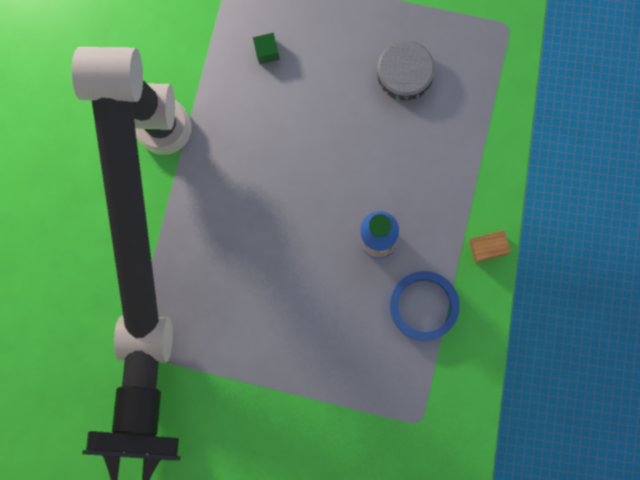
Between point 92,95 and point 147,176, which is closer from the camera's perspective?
point 92,95

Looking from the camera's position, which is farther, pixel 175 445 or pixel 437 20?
pixel 437 20

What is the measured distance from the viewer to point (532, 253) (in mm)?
2045

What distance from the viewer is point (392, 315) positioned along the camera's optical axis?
4.384 ft

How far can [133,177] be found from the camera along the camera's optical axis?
116.4 centimetres

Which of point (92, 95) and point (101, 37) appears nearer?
point (92, 95)

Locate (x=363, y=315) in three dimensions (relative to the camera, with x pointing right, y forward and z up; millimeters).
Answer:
(64, 1362, -111)

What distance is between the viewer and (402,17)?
142.2 cm

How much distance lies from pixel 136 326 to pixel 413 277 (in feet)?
1.31

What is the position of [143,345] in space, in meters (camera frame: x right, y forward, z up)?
(-0.245, 1.286, -0.146)

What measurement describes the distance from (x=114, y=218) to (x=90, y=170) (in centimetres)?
25.3

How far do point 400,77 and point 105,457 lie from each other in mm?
682

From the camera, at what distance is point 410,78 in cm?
137.2

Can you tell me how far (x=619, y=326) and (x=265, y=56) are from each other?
106.5 cm

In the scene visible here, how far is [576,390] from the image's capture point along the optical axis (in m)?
2.00

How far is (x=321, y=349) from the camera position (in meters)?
1.36

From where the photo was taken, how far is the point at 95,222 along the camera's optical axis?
4.603ft
